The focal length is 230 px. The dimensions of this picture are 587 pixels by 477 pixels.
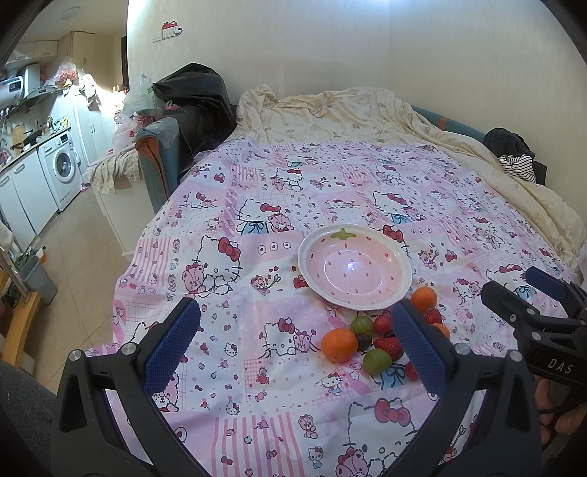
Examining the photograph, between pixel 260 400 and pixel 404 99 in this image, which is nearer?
pixel 260 400

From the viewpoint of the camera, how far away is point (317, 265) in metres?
0.387

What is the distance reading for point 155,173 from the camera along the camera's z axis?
0.474 metres

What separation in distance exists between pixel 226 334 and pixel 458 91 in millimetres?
1640

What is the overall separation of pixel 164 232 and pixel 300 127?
1005 millimetres

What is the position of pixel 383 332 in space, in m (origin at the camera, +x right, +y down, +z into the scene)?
(0.120, 0.131, 0.270)

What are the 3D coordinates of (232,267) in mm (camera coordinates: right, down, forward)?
(-105, 53, 363)

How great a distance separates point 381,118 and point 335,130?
44.7cm

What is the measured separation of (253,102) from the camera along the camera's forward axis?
1259mm

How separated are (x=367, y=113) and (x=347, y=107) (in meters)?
0.144

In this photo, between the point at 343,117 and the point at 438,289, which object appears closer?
the point at 438,289

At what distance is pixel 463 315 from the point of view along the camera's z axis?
0.899 feet

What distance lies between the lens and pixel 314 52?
4.164 feet

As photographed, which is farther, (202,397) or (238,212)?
(238,212)

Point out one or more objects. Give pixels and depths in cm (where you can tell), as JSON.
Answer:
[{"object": "tiled floor", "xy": [73, 249]}, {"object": "grey bin", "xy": [39, 279]}, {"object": "washing machine", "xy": [62, 170]}, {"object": "orange", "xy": [339, 345], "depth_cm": 24.1}]

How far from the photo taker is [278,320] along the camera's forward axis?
281mm

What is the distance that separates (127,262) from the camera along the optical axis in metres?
0.864

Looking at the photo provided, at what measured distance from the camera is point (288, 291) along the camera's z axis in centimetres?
33.1
